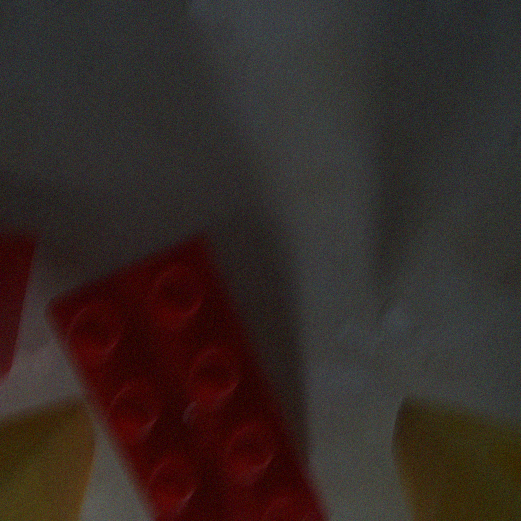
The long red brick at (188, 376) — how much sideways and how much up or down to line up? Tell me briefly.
Just 1.1 cm to the left and 1.9 cm up.

